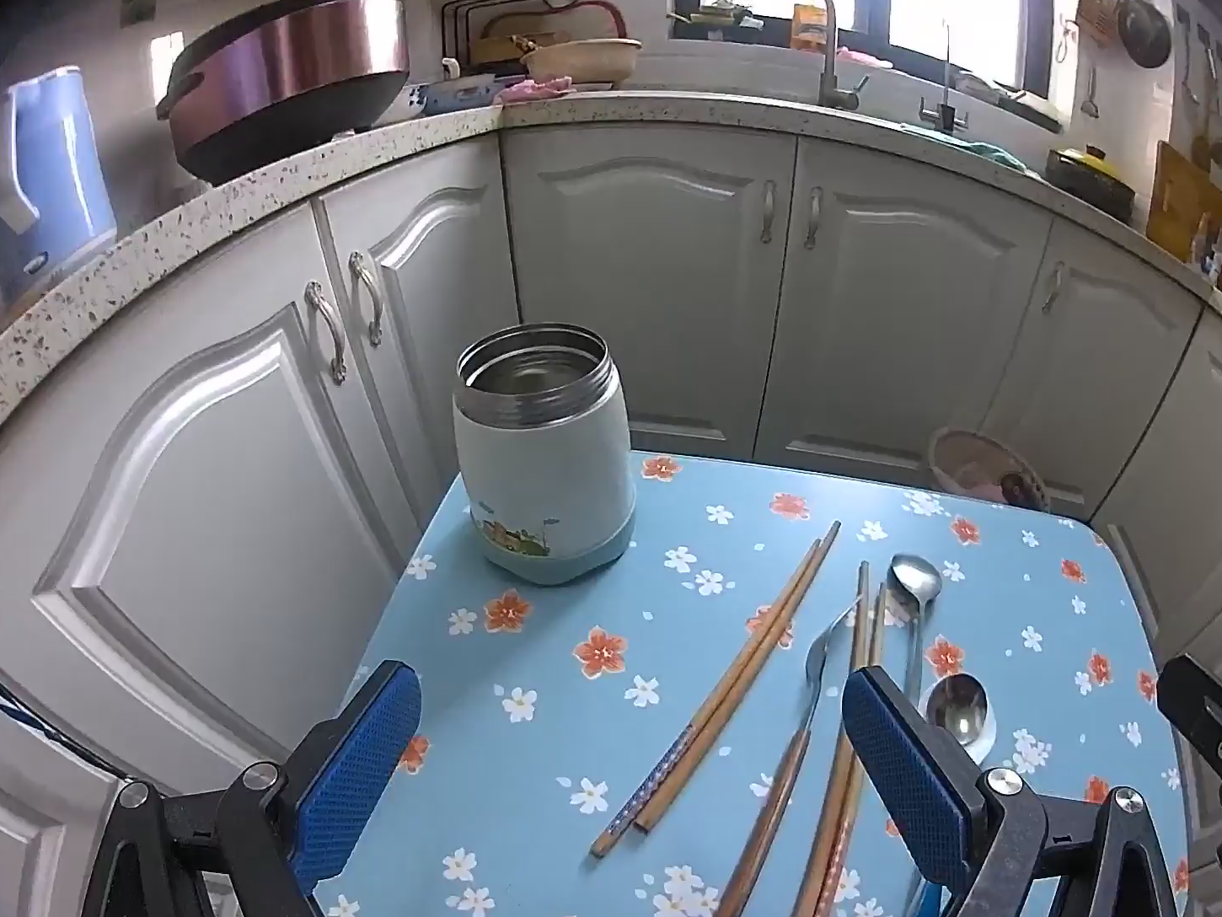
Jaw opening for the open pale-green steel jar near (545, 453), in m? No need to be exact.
0.09 m
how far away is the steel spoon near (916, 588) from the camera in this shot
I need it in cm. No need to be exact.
30 cm
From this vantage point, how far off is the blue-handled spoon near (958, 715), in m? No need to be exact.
0.23 m
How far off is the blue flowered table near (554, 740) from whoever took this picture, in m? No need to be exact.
0.25 m
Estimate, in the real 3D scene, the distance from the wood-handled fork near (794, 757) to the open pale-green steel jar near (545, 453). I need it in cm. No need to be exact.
20 cm
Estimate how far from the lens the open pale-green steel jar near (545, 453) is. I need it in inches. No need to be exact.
10 in
